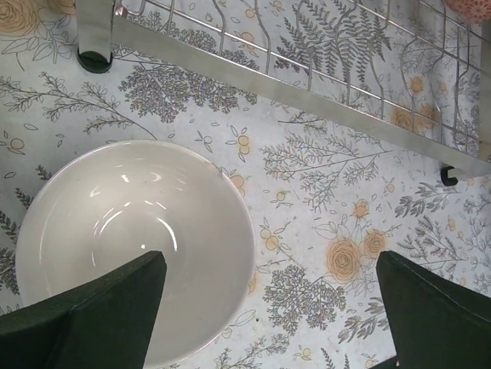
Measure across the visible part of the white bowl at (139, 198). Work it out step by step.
Physical size ≈ 11.4 cm
Edges: (39, 192), (244, 297)
Size in the image = √((244 - 39)² + (297 - 192)²) = 230 px
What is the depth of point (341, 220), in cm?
35.4
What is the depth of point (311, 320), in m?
0.328
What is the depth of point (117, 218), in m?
0.263
